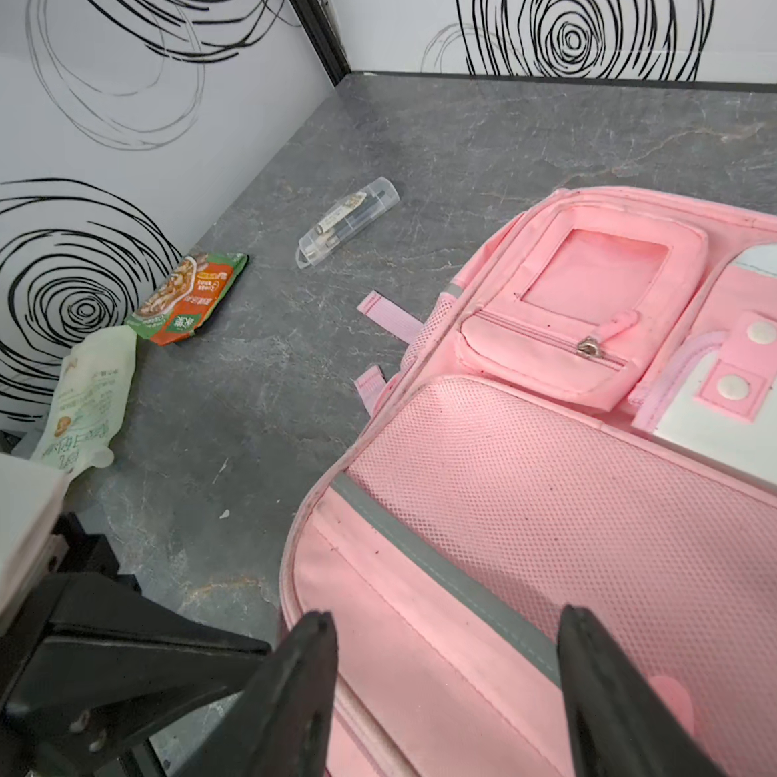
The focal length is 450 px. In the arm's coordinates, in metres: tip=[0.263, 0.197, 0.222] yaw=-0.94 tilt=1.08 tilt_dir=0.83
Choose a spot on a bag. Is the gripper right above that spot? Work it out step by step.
Bag: at (735, 428)
Where the gripper would land: (519, 650)
Error right in the image ≈ 0.098 m
Error up in the image ≈ 0.076 m
Image right, in the arm's axes = (cos(yaw), sin(yaw)) = (cos(-0.94), sin(-0.94)) = (0.590, -0.808)
Image up, in the arm's axes = (-sin(yaw), cos(yaw)) = (0.808, 0.590)
Move = error right × image right + error up × image up = 0.098 × (0.590, -0.808) + 0.076 × (0.808, 0.590) = (0.119, -0.034) m
New position = tip + move = (0.263, 0.197) + (0.119, -0.034) = (0.382, 0.163) m
Length of the move = √(0.119² + (-0.034)²) = 0.124 m
Lined up (within 0.02 m)? 0.124 ≥ 0.02, so no
